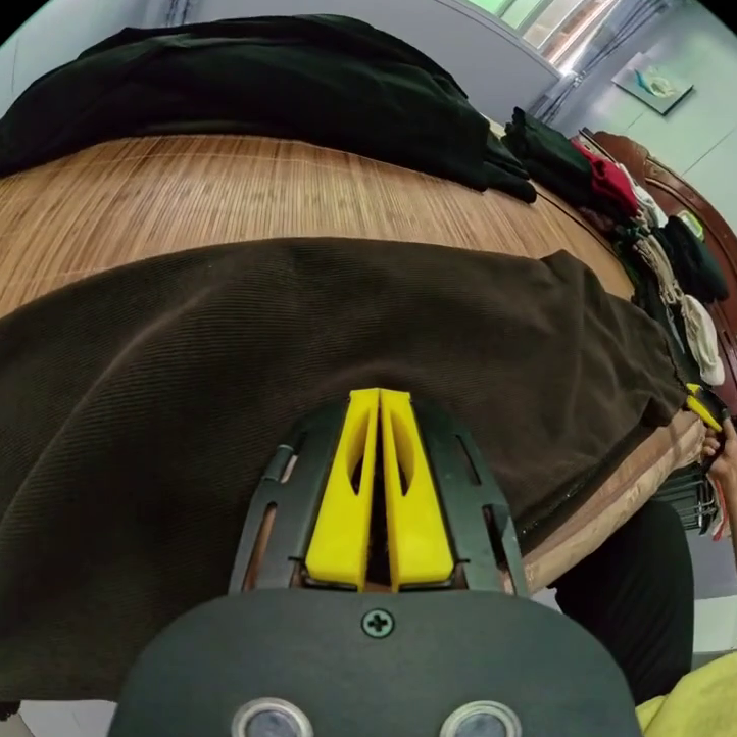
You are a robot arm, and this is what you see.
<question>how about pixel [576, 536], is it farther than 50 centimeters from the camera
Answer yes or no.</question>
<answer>no</answer>
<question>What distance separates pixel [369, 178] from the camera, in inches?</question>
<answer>15.5</answer>
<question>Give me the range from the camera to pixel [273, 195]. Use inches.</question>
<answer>12.0</answer>
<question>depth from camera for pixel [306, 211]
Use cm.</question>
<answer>30.7</answer>
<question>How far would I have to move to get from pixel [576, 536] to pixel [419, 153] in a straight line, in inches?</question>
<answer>26.0</answer>
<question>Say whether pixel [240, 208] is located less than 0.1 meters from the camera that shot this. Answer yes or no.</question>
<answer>no</answer>
